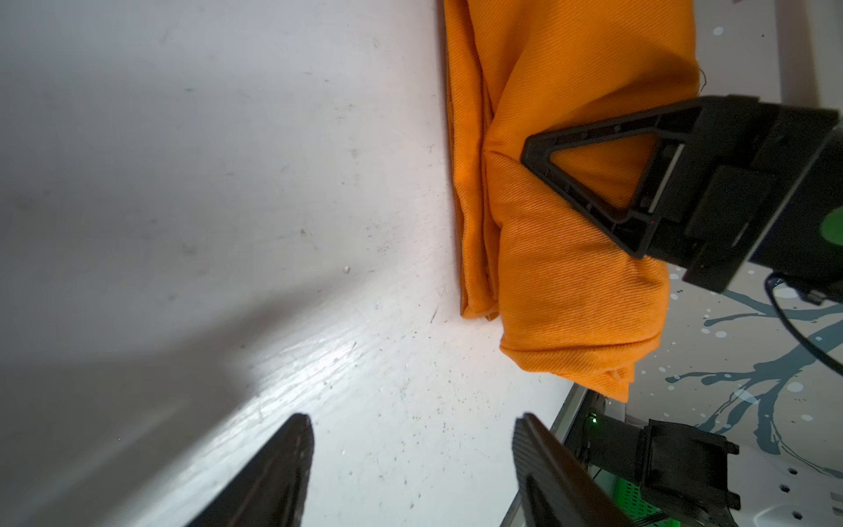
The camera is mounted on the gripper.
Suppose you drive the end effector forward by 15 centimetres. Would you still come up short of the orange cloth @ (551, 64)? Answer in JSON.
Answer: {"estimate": false}
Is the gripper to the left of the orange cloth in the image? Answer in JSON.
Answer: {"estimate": true}
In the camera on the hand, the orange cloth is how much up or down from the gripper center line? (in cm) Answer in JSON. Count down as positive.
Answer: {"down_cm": -10.1}
